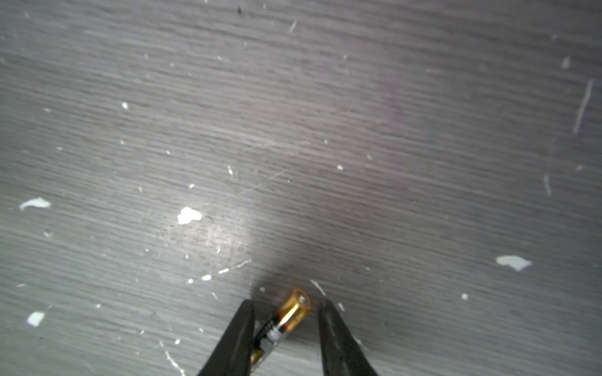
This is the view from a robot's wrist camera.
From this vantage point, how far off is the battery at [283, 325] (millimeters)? 90
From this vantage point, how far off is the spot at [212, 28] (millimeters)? 79
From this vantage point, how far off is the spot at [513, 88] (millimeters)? 75
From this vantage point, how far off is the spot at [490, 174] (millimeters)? 80
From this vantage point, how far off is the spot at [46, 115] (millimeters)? 91
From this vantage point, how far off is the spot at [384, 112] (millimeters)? 79
